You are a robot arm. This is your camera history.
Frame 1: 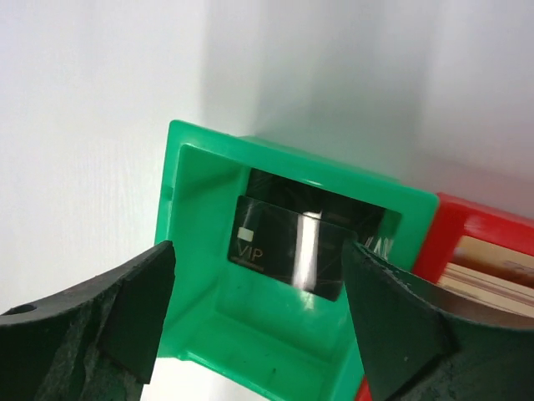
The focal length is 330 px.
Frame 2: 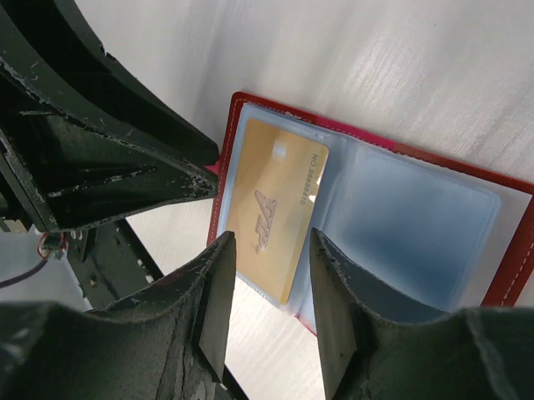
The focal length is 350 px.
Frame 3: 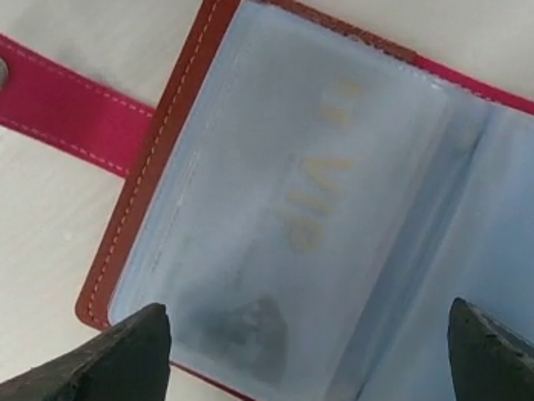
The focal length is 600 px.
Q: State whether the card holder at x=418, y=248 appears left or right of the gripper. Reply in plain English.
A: From what I can see, right.
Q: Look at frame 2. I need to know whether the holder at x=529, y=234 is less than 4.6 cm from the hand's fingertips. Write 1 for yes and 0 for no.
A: 0
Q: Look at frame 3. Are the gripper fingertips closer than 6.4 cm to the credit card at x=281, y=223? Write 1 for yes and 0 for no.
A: 1
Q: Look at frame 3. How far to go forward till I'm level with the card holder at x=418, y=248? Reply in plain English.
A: 1.6 cm forward.
